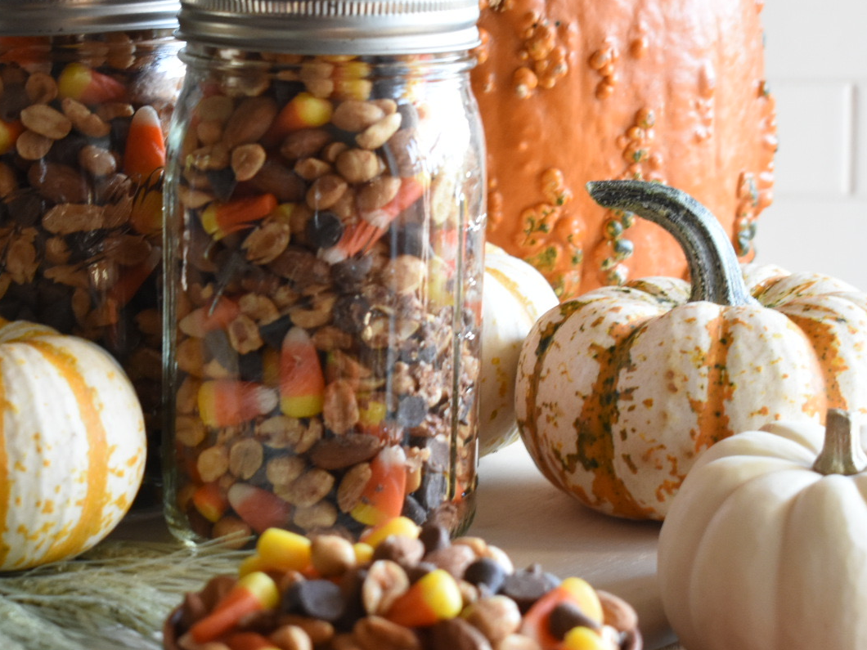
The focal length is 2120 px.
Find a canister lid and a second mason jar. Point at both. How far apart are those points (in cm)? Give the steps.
Canister lid: pixel (330, 14), depth ≈ 61.1 cm
Second mason jar: pixel (323, 257), depth ≈ 62.9 cm
Gap in the image plane ≈ 7.0 cm
Depth gap = 62.9 - 61.1 = 1.8 cm
Distance = √(gap in the image plane² + depth gap²) = √(7.0² + 1.8²) = 7.2 cm
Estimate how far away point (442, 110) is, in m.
0.646
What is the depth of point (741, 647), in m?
0.598
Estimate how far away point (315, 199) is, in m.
0.623
